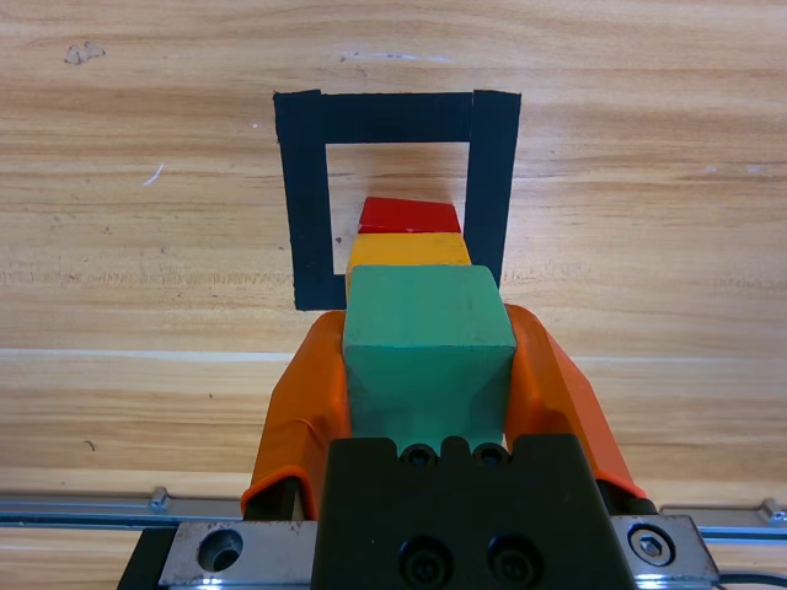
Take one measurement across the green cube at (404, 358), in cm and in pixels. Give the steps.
Physical size ≈ 4.0 cm
Edges: (344, 358), (512, 358)
Size in the image = 512 - 344 = 168 px
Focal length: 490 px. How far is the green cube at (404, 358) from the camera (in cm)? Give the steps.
Distance from the camera = focal length * physical size / size in the image = 490 * 4.0 / 168 = 11.7 cm
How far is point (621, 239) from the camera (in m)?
0.225
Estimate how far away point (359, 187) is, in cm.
21.8
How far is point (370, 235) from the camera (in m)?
0.174
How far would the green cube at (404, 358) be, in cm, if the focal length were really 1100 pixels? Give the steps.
Distance from the camera = focal length * physical size / size in the image = 1100 * 4.0 / 168 = 26.2 cm
